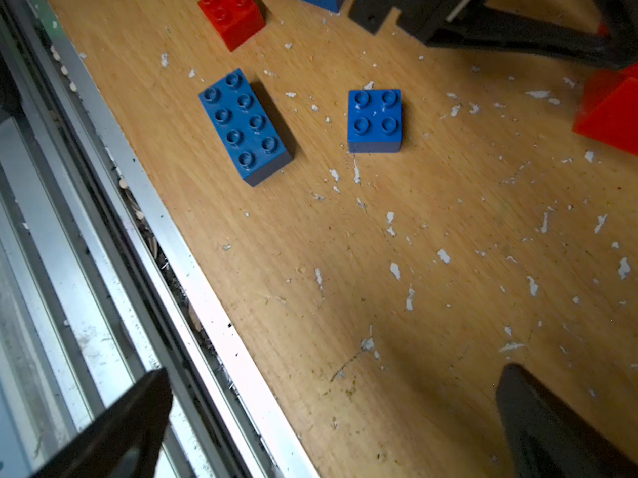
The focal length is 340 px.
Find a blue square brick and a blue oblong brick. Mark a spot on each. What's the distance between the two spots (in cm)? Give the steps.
Blue square brick: at (375, 120), depth ≈ 20.0 cm
Blue oblong brick: at (243, 126), depth ≈ 20.9 cm
Gap across the image ≈ 7.9 cm
Depth gap = 20.9 - 20.0 = 0.9 cm
Distance = sqrt(gap across the image^2 + depth gap^2) = sqrt(7.9^2 + 0.9^2) = 8.0 cm
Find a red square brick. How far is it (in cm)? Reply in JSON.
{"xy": [231, 12], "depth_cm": 22.8}
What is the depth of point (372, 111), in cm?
20.1
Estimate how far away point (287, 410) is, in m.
0.192
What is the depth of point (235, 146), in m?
0.206
